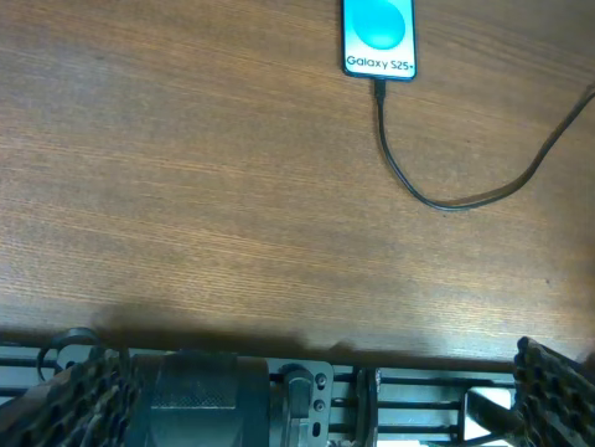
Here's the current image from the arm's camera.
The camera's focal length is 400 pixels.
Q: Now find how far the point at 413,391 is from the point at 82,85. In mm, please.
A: 382 mm
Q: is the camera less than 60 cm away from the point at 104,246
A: Yes
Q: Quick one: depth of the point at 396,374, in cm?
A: 34.3 cm
